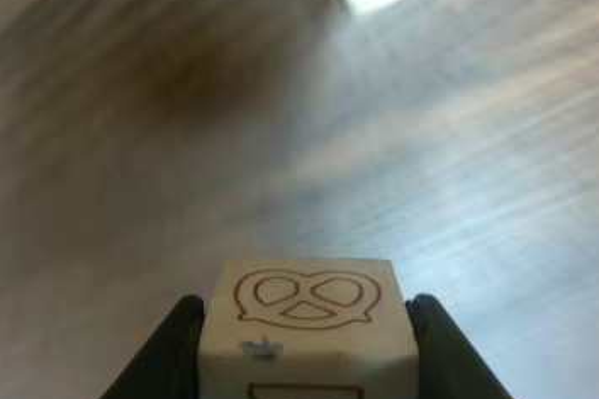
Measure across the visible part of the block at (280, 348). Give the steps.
Actual span ≈ 3.0 cm
Edge pixels: (199, 348), (416, 348)
Span in pixels = 416 - 199 = 217 px
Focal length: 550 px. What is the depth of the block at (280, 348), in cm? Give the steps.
Depth = focal length * actual span / span in pixels = 550 * 3.0 / 217 = 7.6 cm
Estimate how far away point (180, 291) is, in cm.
16.1
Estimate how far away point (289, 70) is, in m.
0.142
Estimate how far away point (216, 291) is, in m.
0.091
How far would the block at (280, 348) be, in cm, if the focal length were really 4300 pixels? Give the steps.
Depth = focal length * actual span / span in pixels = 4300 * 3.0 / 217 = 59.4 cm
